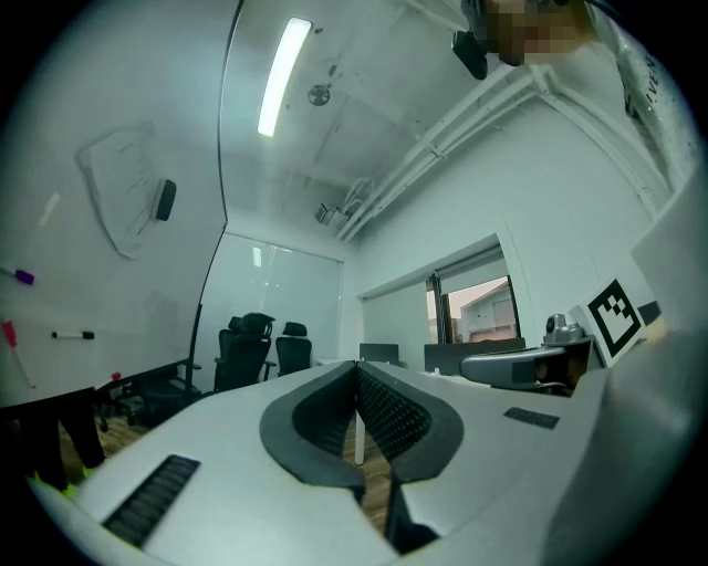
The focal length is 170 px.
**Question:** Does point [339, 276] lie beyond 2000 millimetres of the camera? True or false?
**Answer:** True

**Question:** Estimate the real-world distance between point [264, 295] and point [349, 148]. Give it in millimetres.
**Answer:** Estimated: 2545 millimetres.

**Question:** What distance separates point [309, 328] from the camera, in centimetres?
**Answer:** Around 239.4 centimetres.

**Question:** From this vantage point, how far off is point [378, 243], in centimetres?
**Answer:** 267.1 centimetres.

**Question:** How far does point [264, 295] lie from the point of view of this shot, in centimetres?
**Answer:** It's 220.0 centimetres away.

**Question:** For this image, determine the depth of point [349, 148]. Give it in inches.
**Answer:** I'd estimate 85.7 inches.

